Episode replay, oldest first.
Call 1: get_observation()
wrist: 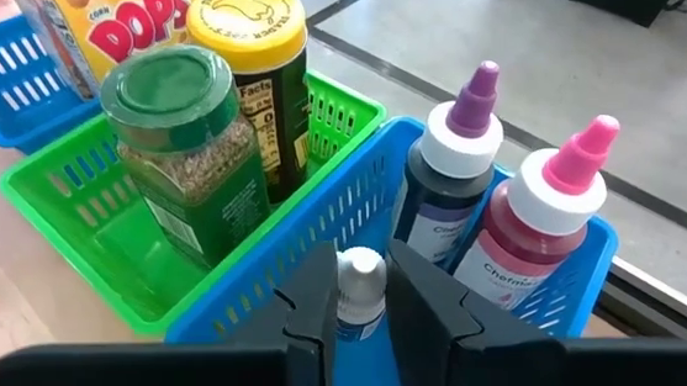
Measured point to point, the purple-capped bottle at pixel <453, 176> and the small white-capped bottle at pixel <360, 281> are 2.7 inches apart.
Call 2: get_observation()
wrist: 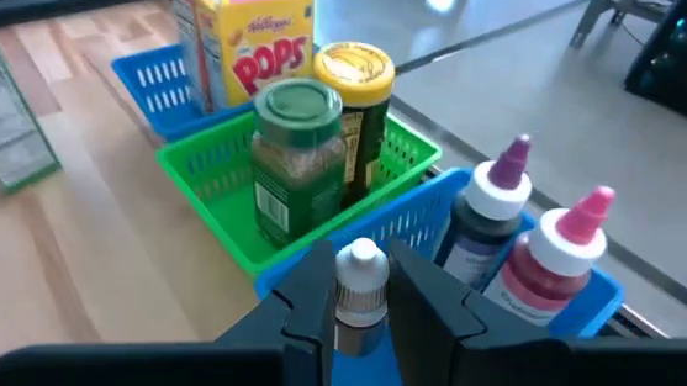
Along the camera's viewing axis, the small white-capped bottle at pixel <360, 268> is 3.7 inches out.
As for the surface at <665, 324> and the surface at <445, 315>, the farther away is the surface at <665, 324>.
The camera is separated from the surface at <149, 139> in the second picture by 13.2 inches.
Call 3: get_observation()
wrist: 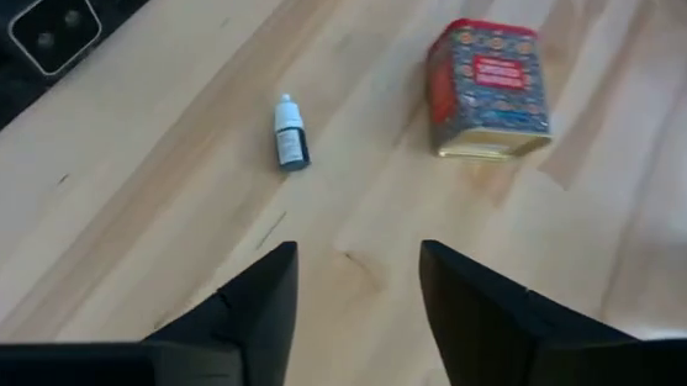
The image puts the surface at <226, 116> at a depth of 9.7 inches.
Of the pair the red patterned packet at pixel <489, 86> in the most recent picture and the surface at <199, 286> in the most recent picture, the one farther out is the red patterned packet at pixel <489, 86> in the most recent picture.
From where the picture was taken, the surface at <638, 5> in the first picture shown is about 79.2 inches away.
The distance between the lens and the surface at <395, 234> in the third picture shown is 10.3 inches.
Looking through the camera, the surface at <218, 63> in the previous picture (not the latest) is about 10.6 inches away.
